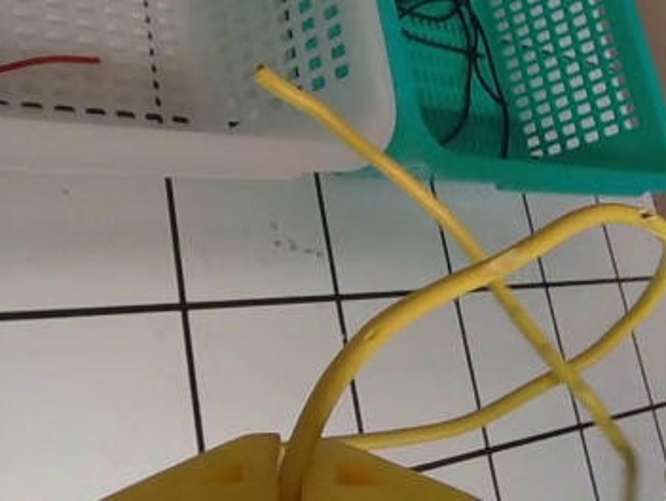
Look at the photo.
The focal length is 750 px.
Prompt: Compare the depth of the surface at (298, 114) and the surface at (541, 473); which is closer to the camera?
[A] the surface at (541, 473) [B] the surface at (298, 114)
Response: B

Prompt: Would the surface at (312, 426) be farther from the viewpoint than the surface at (427, 446)?
[A] Yes [B] No
Response: B

Prompt: Which would the camera see as farther away: the surface at (334, 234) or the surface at (101, 477)?
[A] the surface at (101, 477) [B] the surface at (334, 234)
Response: B

Prompt: I need the actual distance from the surface at (101, 477) to the surface at (541, 473), not the on-screen one.
[A] 122.3cm [B] 60.7cm [C] 30.1cm [D] 14.9cm
Response: C

Prompt: Give me the range from the camera to the surface at (105, 494).
[A] 31.9cm [B] 45.1cm [C] 90.1cm [D] 63.8cm
Response: A

Prompt: What's the spatial distance between the surface at (334, 234) and the surface at (105, 494)?
[A] 12.7cm [B] 19.4cm
Response: B

